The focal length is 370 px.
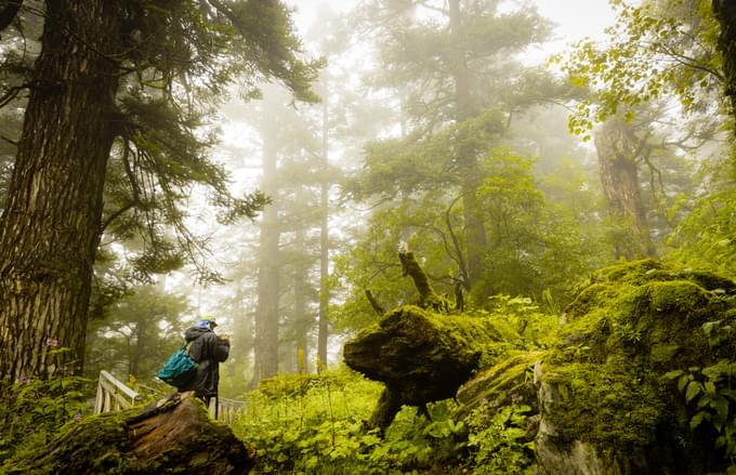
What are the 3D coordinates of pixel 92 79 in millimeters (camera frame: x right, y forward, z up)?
(-4077, 5527, 2339)

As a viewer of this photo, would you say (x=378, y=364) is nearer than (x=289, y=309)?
Yes

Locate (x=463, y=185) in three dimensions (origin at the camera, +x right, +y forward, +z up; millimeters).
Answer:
(3054, 11906, 1656)

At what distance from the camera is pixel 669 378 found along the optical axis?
206 centimetres

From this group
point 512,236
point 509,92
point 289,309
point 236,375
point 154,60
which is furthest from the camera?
point 289,309

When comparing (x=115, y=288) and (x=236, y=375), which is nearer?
(x=115, y=288)

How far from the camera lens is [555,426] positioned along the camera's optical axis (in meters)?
2.25

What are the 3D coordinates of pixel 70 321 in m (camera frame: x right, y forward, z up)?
(-3.73, 4.69, -1.06)

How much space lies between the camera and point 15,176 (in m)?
4.87

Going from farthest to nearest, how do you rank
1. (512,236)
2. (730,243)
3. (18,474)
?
(512,236) > (730,243) > (18,474)

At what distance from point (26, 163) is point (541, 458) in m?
6.56

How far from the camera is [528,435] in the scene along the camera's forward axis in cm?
299

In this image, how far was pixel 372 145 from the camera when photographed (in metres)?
13.3

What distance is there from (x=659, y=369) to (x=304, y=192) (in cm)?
2487

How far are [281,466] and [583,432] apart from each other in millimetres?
3180

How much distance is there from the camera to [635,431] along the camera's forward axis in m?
2.03

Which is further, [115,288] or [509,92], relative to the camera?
[509,92]

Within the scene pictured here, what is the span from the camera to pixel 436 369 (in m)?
3.60

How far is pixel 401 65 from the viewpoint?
639 inches

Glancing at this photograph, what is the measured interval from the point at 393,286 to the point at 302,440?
233 inches

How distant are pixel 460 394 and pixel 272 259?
17349mm

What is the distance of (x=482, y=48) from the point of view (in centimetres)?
1515

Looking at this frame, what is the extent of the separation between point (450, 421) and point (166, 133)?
275 inches
